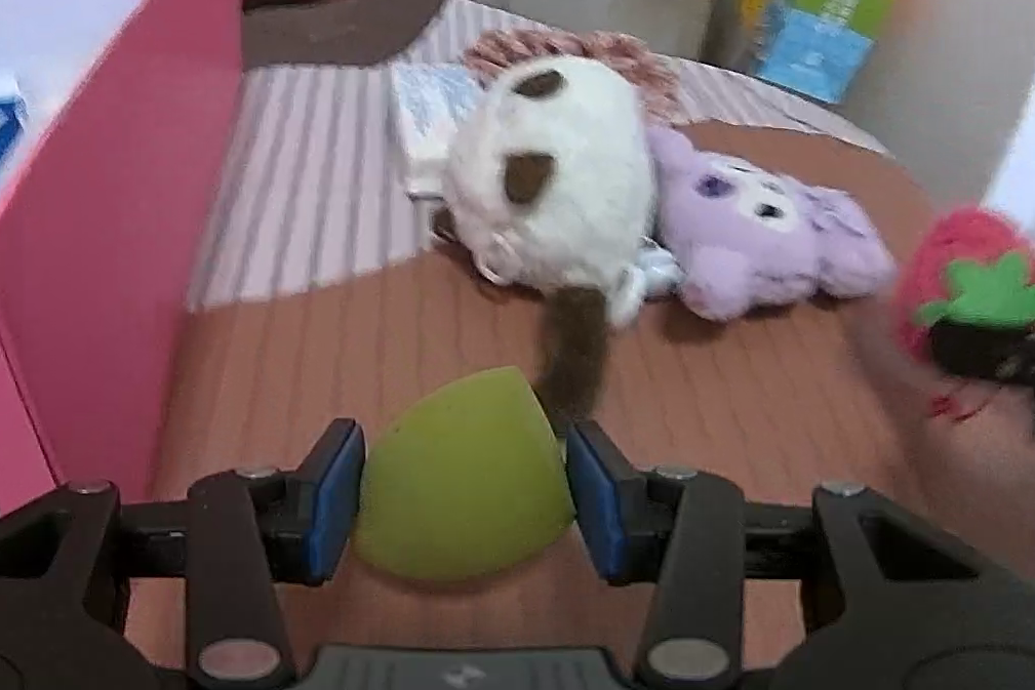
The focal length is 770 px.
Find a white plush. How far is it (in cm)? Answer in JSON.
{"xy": [584, 231], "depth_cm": 24.1}
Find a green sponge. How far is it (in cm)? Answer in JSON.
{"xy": [464, 494], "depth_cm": 14.2}
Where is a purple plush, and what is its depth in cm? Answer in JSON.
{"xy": [749, 235], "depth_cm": 24.8}
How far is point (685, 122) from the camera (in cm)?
39.7
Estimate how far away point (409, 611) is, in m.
0.168
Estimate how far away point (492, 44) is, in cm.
36.0
